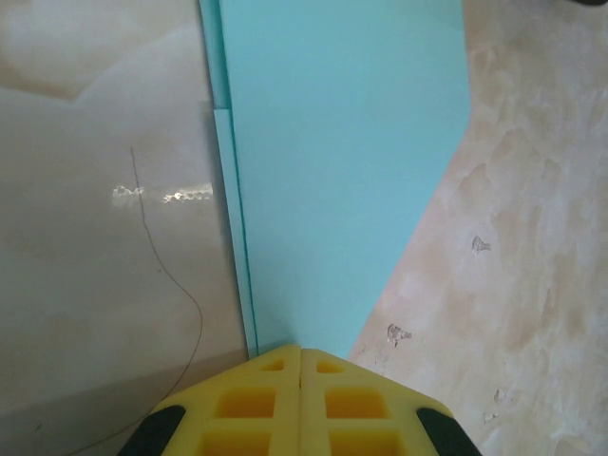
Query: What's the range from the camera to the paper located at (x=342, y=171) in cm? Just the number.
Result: 10.0
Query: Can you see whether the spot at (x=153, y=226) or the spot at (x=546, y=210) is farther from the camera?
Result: spot at (x=546, y=210)
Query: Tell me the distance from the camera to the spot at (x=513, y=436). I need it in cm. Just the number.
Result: 17.3
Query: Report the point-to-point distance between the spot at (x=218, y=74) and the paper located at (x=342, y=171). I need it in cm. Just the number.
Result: 4.0
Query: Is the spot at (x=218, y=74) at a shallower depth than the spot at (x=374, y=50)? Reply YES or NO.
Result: YES
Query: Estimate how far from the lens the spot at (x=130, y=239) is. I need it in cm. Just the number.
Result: 7.1
